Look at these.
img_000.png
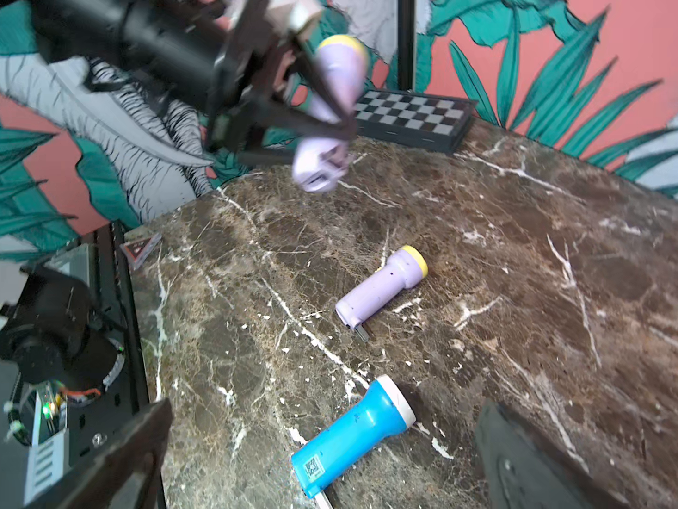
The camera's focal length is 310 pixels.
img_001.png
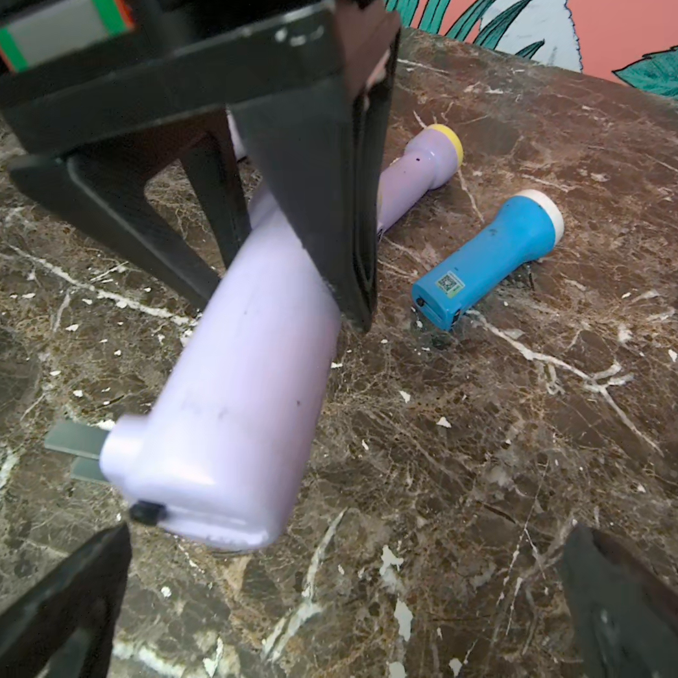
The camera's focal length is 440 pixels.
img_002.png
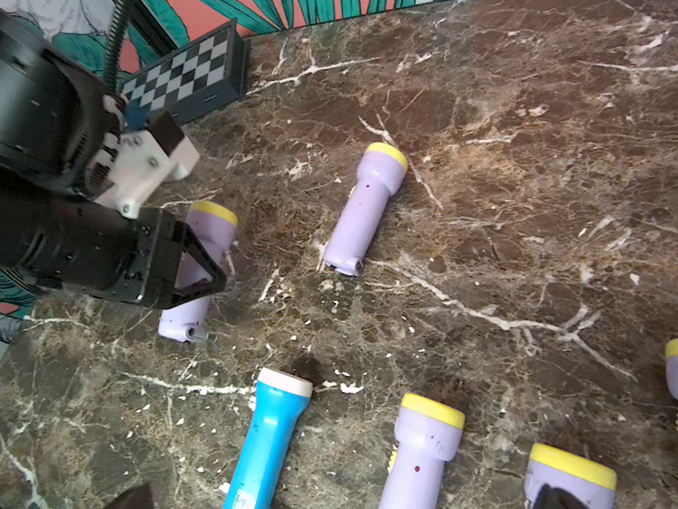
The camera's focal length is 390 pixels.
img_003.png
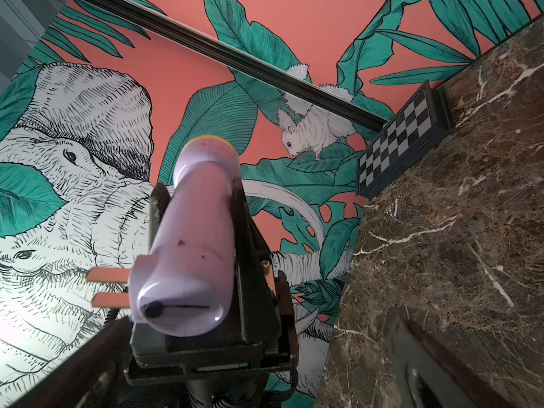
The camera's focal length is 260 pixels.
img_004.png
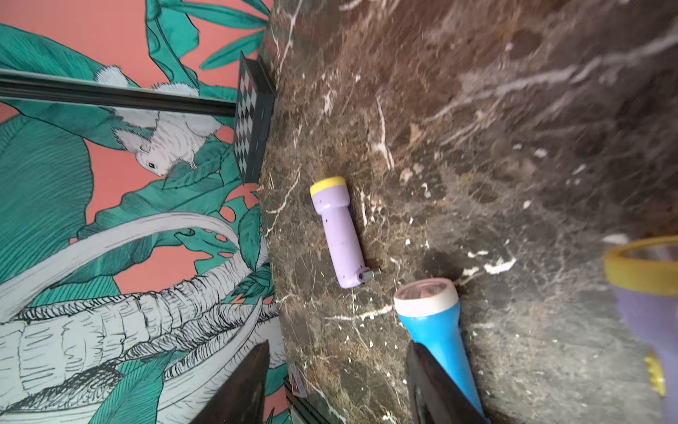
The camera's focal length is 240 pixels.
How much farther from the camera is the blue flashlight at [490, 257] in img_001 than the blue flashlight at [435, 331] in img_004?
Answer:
0.134 m.
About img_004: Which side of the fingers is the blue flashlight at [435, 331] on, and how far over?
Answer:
0.070 m right.
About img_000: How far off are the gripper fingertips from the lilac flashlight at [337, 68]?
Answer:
0.234 m.
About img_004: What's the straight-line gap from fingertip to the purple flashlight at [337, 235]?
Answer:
0.185 m.
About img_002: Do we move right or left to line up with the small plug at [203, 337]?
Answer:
Left.
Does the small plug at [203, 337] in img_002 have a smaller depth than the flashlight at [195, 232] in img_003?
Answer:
No.
